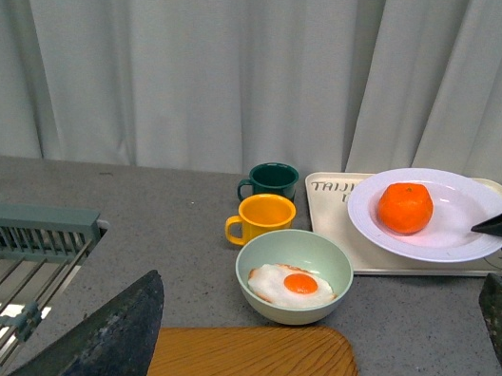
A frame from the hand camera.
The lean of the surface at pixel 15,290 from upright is 79°.
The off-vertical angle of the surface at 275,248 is 26°.
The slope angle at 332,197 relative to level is 2°.
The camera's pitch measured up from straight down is 61°.
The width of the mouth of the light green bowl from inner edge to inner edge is 12.7 cm.
